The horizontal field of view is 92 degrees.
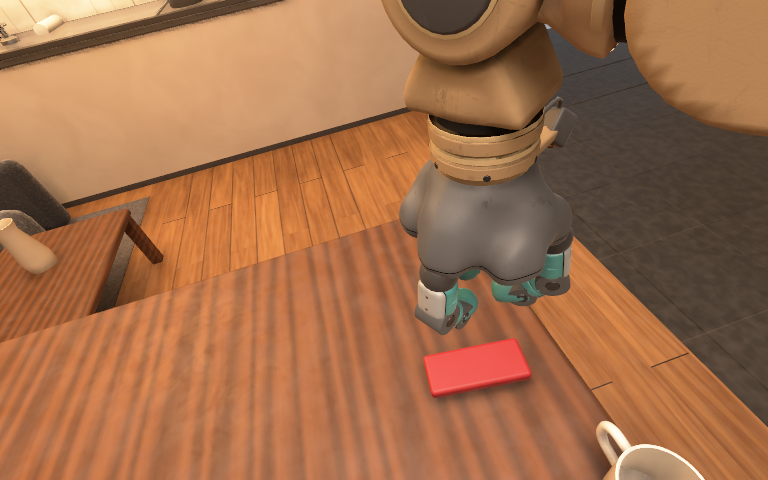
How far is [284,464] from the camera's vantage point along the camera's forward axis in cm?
48.3

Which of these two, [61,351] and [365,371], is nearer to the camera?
[365,371]

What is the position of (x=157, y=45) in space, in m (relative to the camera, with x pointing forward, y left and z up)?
(2.072, 1.262, 1.084)

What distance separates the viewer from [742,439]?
102.9 cm

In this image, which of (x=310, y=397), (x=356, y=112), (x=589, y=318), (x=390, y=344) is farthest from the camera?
(x=356, y=112)

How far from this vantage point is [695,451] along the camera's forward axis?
102.6cm

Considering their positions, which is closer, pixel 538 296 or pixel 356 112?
pixel 538 296

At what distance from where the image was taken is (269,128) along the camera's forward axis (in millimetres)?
2542

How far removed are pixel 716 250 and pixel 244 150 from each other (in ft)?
8.660

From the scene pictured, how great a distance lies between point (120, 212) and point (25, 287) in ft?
1.502

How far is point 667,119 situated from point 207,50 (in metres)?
2.715

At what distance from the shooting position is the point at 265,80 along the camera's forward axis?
7.679 feet

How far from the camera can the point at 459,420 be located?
19.24 inches

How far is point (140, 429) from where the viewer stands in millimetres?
548

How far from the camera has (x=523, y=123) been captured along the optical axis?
6.39 inches

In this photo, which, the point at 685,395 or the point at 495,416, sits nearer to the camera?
the point at 495,416

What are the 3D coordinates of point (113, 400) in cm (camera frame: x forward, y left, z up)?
(58.9, 42.8, -25.4)

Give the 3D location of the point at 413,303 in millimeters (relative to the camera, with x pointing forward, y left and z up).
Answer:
(632, -50, -108)

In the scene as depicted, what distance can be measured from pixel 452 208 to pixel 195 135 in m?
2.656

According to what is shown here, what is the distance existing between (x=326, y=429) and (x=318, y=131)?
2412 mm

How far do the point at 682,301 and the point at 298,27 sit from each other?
2.338 meters

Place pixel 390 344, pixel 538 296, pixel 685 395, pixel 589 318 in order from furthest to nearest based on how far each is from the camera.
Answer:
pixel 589 318
pixel 685 395
pixel 390 344
pixel 538 296

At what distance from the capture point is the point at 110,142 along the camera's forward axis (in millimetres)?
2324
